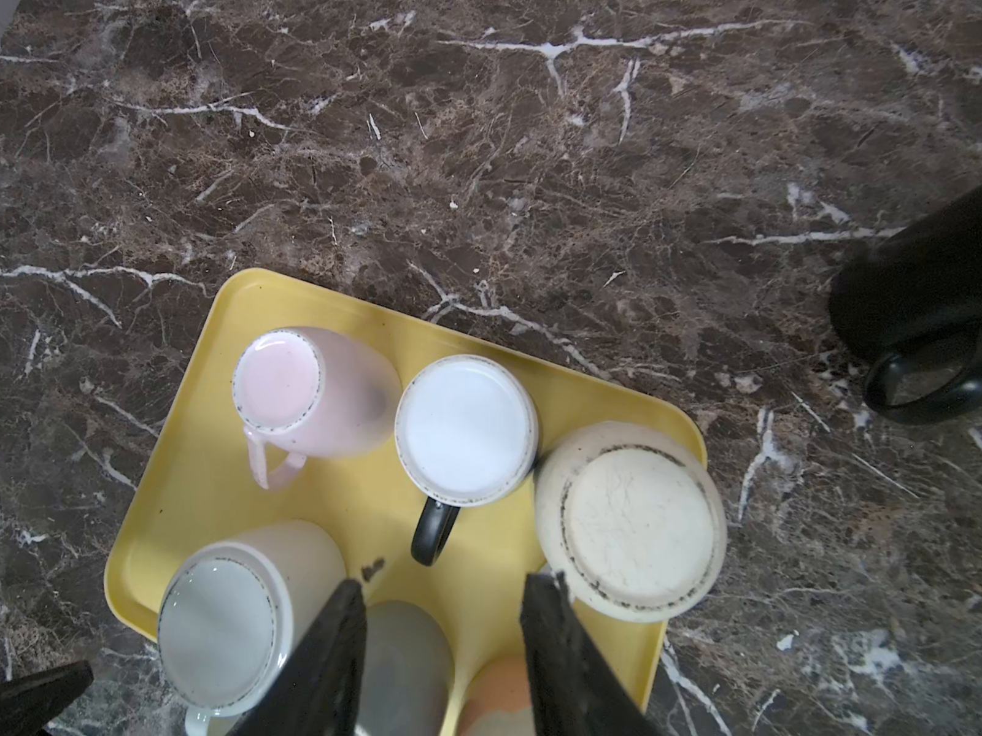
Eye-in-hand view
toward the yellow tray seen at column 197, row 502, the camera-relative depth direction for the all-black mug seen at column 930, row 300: farther
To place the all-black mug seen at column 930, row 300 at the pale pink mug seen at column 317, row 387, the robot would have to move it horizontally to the left in the image.
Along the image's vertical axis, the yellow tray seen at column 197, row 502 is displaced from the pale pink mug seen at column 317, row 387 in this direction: down.
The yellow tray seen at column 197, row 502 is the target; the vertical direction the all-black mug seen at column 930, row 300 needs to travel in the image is down.
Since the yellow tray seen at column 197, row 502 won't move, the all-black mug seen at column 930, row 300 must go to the left in the image to meet it.
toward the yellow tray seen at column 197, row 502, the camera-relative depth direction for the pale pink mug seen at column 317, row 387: farther
